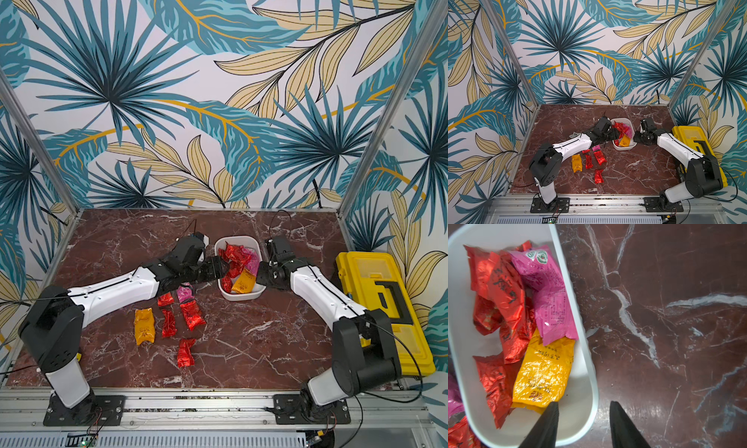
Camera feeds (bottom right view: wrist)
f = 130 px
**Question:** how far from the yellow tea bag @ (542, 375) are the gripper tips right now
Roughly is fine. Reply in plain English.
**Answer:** Approximately 82 millimeters.

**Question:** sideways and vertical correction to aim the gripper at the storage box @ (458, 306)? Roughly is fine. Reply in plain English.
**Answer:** Go 165 millimeters to the left and 45 millimeters up.

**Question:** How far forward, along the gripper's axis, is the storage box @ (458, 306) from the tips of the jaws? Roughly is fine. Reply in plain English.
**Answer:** About 101 millimeters, forward only.

